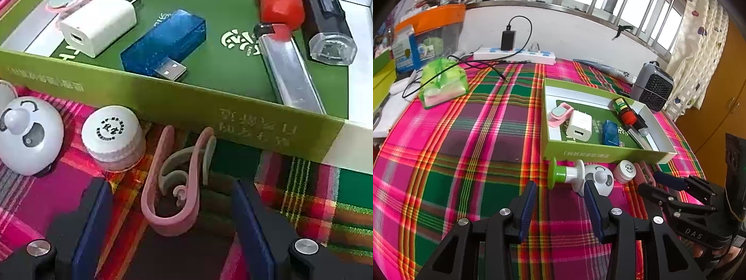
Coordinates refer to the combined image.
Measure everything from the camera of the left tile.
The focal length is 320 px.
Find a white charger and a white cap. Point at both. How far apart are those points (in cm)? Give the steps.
White charger: at (98, 25), depth: about 18.5 cm
White cap: at (113, 139), depth: about 13.7 cm
Gap in the image plane: about 6.6 cm
Depth gap = 18.5 - 13.7 = 4.8 cm
Straight-line distance = sqrt(gap in the image plane^2 + depth gap^2) = sqrt(6.6^2 + 4.8^2) = 8.2 cm
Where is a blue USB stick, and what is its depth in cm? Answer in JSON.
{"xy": [162, 46], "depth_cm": 17.4}
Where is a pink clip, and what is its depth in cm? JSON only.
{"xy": [179, 186], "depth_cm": 12.2}
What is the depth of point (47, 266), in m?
0.071
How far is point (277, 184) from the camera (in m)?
0.133
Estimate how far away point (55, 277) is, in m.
0.070
